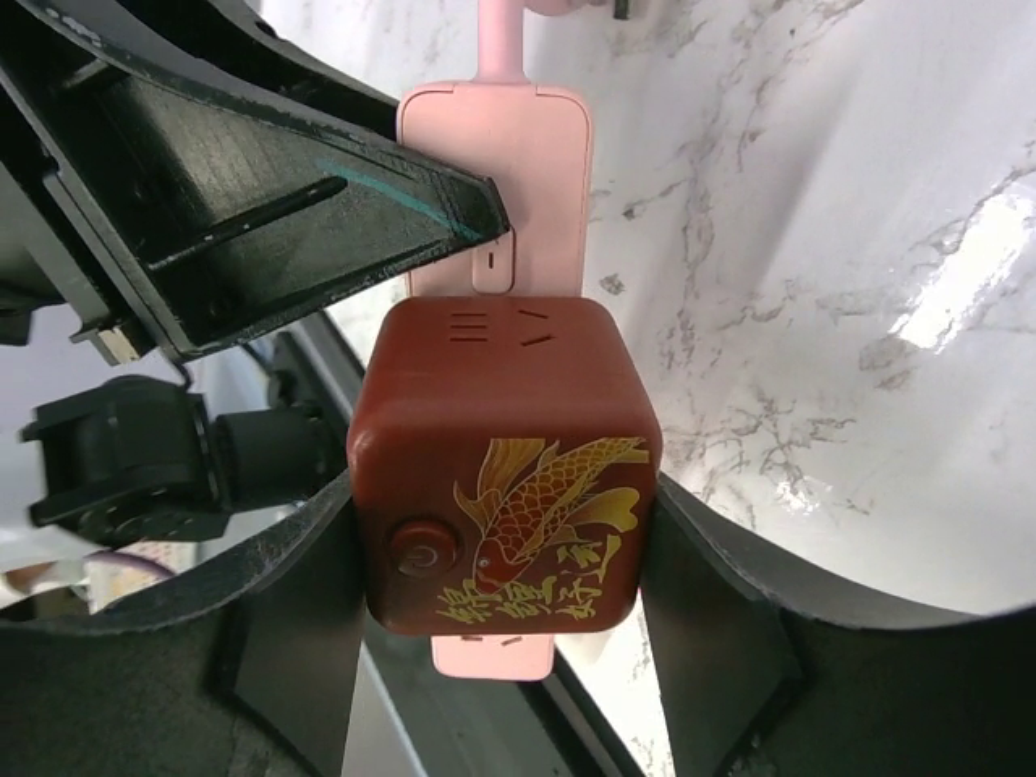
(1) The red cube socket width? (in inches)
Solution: 2.2
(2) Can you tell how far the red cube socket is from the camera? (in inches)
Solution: 4.3
